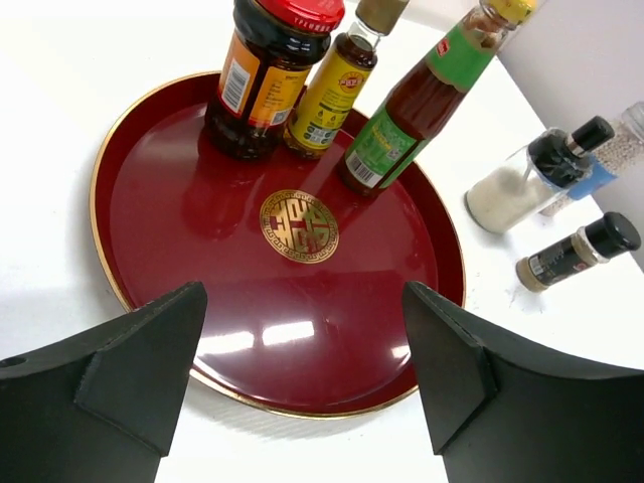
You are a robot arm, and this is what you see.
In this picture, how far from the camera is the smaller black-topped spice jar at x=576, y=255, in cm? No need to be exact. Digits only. 38
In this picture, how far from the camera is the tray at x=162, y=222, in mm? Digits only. 270
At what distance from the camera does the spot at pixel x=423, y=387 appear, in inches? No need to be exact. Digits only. 5
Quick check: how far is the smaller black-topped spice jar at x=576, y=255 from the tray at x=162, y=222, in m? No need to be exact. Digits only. 0.37
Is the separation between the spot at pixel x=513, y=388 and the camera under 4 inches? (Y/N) Y
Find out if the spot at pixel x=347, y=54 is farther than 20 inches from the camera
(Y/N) N
